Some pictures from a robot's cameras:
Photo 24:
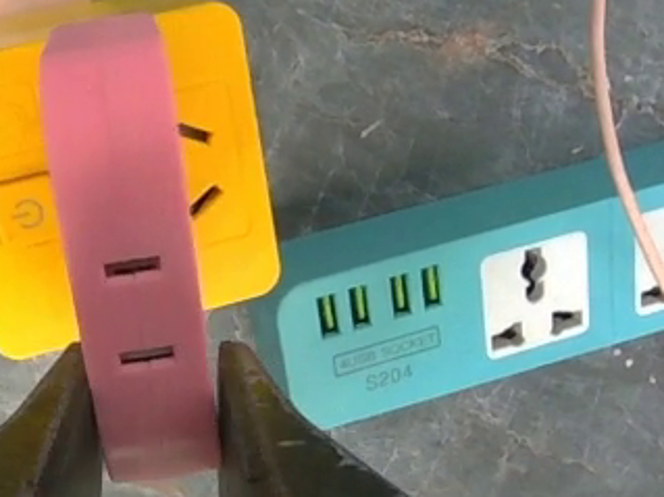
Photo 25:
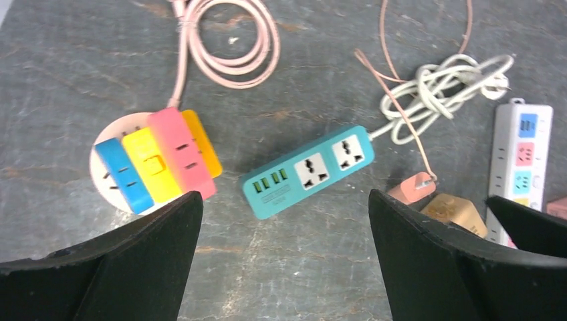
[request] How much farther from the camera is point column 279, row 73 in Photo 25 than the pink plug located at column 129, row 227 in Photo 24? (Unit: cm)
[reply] 21.9 centimetres
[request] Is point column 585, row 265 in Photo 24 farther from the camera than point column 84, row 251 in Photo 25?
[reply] yes
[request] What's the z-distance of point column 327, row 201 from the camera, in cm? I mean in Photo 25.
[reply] 36.9 centimetres
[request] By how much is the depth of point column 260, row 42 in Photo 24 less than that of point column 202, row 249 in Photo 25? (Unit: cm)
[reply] 7.6 centimetres
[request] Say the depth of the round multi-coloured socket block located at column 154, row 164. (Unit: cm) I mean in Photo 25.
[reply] 22.2 centimetres
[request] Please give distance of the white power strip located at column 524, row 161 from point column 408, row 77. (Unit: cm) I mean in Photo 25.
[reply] 22.3 centimetres
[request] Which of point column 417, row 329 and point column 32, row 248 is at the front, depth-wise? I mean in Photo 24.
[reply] point column 32, row 248
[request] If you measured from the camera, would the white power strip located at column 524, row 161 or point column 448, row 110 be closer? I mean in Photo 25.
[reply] point column 448, row 110
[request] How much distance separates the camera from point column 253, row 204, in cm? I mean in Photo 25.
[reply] 31.0 centimetres
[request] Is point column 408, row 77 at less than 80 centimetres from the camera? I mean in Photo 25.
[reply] yes
